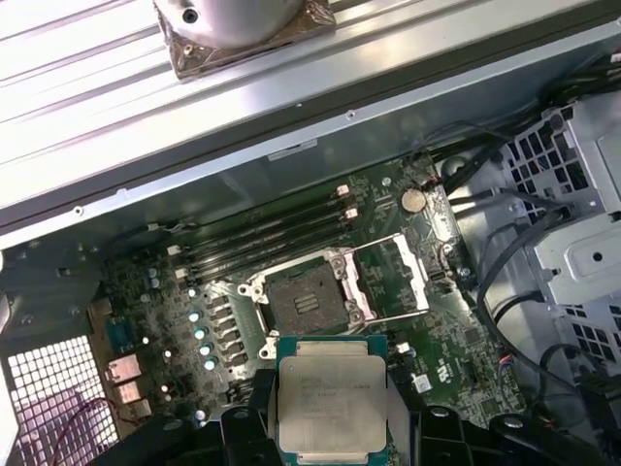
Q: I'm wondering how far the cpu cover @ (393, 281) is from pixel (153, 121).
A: Approx. 26.5 cm
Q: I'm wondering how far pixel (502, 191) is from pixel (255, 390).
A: Approx. 29.3 cm
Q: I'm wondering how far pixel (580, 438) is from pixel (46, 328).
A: Approx. 39.1 cm
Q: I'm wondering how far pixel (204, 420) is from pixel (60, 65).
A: Approx. 35.3 cm
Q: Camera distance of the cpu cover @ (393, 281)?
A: Approx. 32.3 cm
